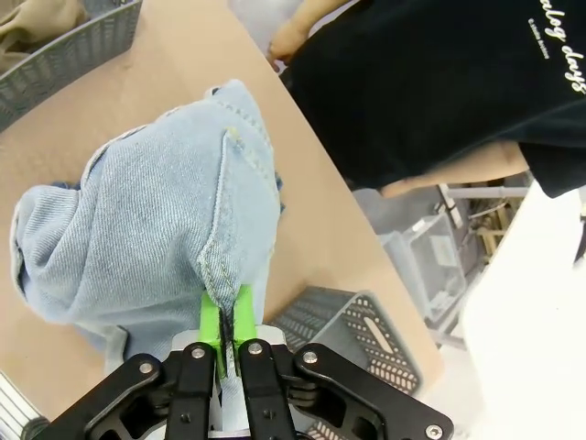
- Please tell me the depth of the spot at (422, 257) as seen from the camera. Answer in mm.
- 1621 mm
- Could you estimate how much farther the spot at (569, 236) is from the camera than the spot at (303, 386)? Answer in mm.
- 941 mm
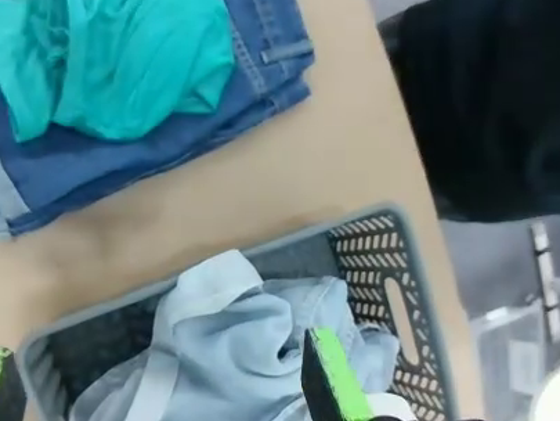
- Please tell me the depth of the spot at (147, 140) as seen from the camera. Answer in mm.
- 397 mm
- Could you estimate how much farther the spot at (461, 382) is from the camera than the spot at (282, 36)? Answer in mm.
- 86 mm
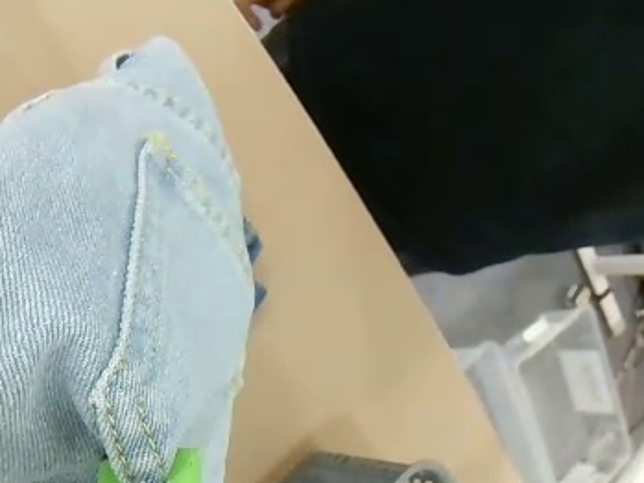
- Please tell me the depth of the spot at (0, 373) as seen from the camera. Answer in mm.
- 118 mm
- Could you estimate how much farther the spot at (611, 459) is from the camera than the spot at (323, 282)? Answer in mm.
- 1188 mm
